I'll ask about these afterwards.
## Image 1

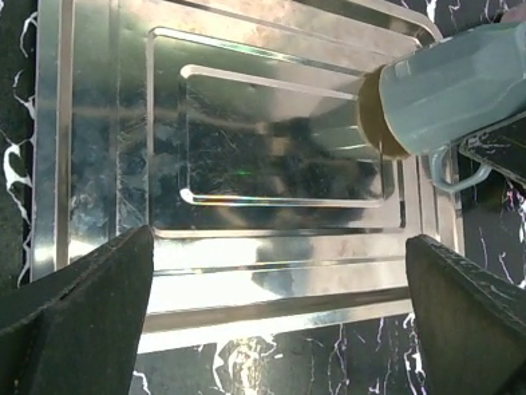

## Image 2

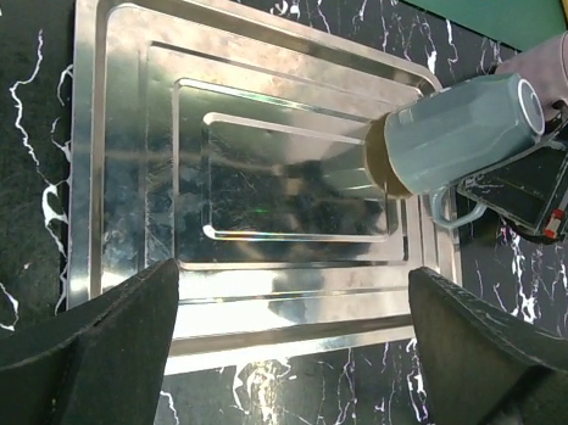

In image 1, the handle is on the right.
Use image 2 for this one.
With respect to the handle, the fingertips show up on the left side of the frame.
